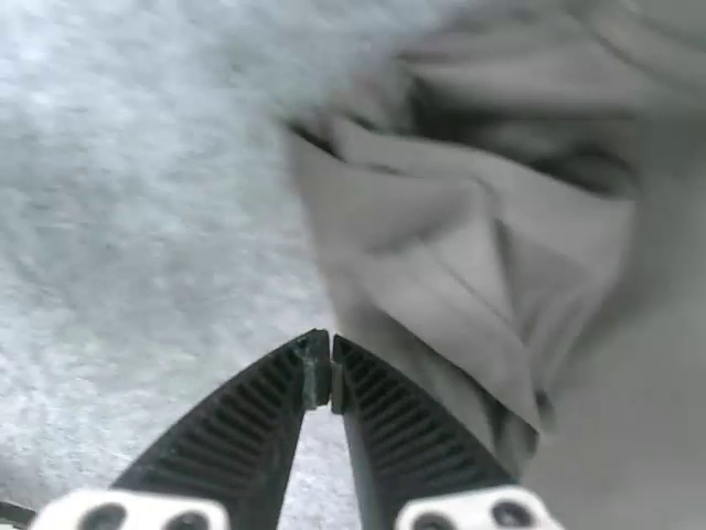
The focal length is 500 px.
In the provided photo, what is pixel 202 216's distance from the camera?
148mm

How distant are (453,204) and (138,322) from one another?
113mm

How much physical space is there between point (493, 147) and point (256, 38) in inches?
2.57

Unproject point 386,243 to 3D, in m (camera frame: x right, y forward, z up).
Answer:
(0.006, 0.142, 0.006)

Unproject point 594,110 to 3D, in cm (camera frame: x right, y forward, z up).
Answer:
(5.7, 12.3, 3.8)

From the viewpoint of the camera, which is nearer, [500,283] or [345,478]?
[500,283]

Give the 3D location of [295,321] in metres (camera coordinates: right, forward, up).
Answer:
(-0.023, 0.166, -0.019)

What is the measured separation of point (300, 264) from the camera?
15.4 cm

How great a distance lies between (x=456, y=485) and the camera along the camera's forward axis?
82mm

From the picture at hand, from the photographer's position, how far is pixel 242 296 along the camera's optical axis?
0.162 m

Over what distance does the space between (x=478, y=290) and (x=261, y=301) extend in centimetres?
6.9

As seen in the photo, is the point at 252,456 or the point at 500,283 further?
the point at 500,283

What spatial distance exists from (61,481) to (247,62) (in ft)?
0.663

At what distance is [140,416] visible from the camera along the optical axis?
0.193 m

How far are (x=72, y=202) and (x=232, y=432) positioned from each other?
9.6cm

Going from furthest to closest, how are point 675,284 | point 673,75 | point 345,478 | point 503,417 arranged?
point 345,478 → point 503,417 → point 675,284 → point 673,75

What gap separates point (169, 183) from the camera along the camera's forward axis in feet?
0.469

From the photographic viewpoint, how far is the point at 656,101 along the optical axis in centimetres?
12.3

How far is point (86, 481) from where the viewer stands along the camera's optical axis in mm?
216

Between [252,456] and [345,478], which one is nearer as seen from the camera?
[252,456]

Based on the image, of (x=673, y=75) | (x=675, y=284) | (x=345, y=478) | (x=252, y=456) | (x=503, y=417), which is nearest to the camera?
(x=252, y=456)

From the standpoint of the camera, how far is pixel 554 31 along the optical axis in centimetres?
11.7

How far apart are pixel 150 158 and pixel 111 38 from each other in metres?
0.031
